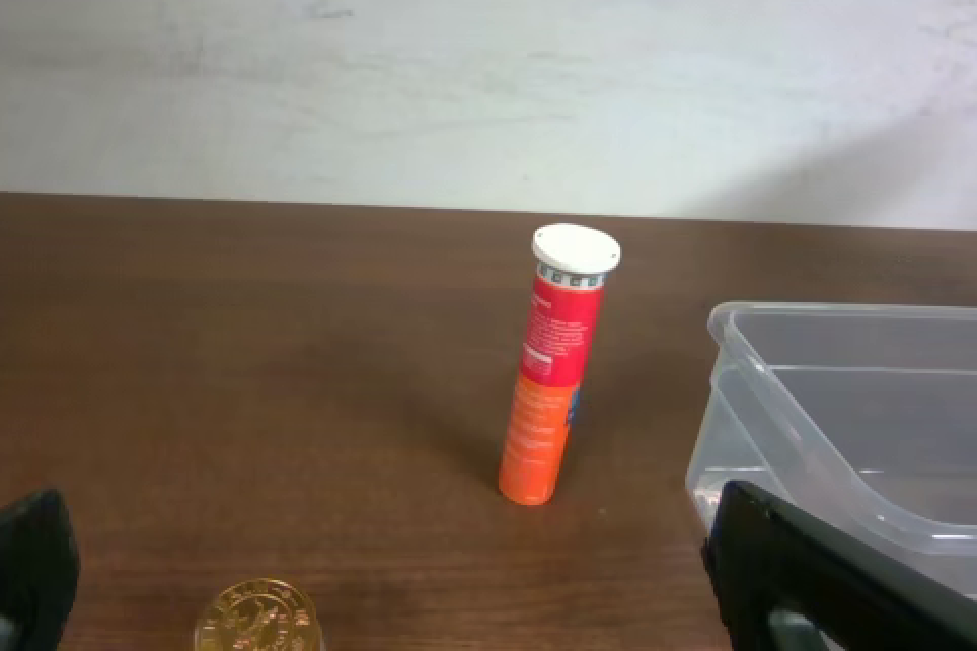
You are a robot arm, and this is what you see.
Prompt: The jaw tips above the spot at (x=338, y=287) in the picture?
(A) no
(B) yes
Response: (A)

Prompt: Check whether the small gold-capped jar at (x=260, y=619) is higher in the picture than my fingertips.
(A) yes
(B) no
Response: (B)

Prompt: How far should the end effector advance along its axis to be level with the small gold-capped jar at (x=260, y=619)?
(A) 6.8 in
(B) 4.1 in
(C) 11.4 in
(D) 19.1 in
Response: (B)

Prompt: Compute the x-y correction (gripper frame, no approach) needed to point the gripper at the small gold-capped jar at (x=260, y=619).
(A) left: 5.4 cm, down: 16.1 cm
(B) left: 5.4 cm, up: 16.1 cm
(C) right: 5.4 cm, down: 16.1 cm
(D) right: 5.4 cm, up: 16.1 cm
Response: (A)

